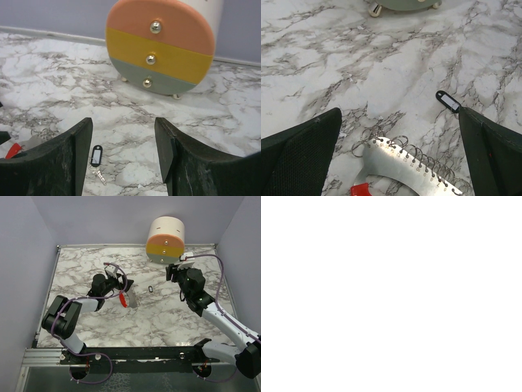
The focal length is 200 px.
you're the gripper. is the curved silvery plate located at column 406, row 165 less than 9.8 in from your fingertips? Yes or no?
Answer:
Yes
